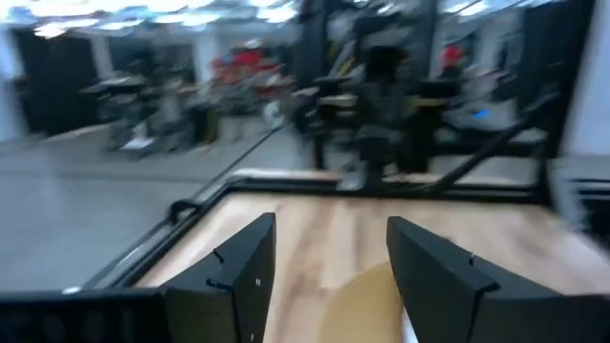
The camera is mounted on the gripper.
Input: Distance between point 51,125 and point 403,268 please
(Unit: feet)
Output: 19.7 feet
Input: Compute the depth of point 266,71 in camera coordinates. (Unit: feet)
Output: 15.1 feet
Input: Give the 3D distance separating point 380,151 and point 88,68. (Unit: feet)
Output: 17.4 feet
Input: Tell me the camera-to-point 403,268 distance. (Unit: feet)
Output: 0.3 feet
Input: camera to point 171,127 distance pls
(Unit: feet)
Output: 14.5 feet
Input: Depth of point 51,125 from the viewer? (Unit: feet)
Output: 15.1 feet
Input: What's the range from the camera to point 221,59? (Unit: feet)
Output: 14.6 feet
